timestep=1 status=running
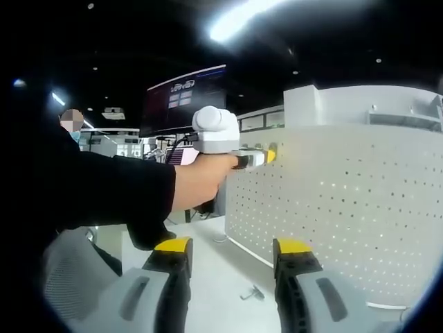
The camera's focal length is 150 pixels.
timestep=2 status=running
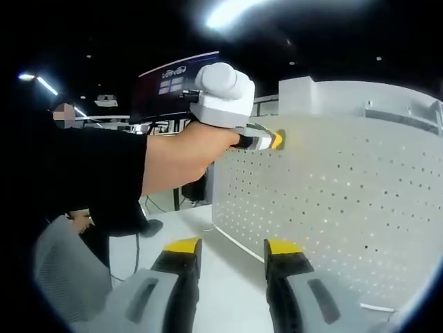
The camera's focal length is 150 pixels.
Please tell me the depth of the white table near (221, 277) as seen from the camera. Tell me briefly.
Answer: Looks like 28.0 cm.
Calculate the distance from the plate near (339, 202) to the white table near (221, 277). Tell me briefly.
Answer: approx 29.9 cm
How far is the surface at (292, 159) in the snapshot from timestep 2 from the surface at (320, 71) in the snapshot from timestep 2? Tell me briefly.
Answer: Estimated: 278.8 cm.
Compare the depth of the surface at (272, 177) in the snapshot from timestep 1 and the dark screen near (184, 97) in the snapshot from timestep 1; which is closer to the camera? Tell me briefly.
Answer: The closer one is the surface at (272, 177) in the snapshot from timestep 1.
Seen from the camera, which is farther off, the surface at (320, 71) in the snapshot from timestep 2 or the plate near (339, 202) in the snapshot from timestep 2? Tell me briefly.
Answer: The more distant is the surface at (320, 71) in the snapshot from timestep 2.
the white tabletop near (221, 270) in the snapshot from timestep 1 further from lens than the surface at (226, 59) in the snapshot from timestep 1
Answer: No.
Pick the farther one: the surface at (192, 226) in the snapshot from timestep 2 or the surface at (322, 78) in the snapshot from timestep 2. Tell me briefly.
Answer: Looks like the surface at (322, 78) in the snapshot from timestep 2.
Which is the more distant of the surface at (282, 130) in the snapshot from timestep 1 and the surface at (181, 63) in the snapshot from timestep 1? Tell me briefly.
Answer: I think the surface at (181, 63) in the snapshot from timestep 1.
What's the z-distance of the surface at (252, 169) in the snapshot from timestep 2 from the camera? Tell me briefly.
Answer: Approximately 35.9 cm.
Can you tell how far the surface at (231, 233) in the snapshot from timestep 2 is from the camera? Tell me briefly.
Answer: It's about 43.5 cm away.
